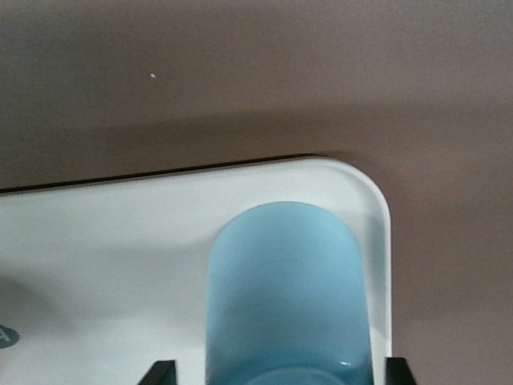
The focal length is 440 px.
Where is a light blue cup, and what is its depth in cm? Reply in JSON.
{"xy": [284, 328], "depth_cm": 13.8}
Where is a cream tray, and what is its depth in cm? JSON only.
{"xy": [90, 259], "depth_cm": 20.4}
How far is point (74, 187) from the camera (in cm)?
18.9
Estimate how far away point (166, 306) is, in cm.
22.0
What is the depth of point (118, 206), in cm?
19.4
